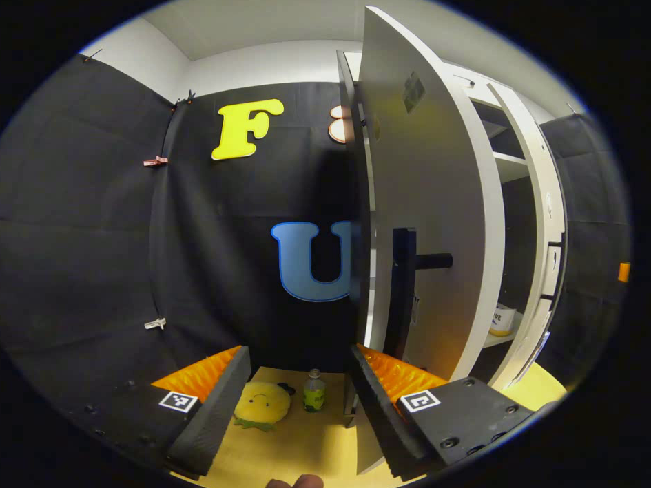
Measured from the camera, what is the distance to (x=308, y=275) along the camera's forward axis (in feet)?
2.47

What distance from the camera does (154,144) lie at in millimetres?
618

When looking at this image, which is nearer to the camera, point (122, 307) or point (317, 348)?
point (122, 307)

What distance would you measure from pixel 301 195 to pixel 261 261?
0.30 m

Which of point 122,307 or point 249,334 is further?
point 249,334

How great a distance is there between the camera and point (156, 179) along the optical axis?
0.65 m

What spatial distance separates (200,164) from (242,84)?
20.59 inches

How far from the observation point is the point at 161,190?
65.7 cm

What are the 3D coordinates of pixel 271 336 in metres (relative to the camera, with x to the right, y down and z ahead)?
(-0.199, 0.404, 0.752)

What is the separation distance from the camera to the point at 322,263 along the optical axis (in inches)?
29.55

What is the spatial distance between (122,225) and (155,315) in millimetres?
405

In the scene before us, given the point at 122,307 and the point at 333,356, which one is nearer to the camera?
the point at 122,307

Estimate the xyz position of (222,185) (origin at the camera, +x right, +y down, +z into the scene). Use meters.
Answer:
(-0.374, -0.247, 0.717)

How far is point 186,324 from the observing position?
0.68 m

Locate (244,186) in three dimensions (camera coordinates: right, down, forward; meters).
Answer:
(-0.287, -0.235, 0.724)

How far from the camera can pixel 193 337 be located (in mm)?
684

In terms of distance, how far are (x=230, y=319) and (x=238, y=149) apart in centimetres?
74.0

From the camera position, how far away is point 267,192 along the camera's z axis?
731mm

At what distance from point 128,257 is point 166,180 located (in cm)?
37.8

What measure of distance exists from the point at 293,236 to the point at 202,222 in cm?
34.8

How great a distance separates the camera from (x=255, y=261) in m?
0.74
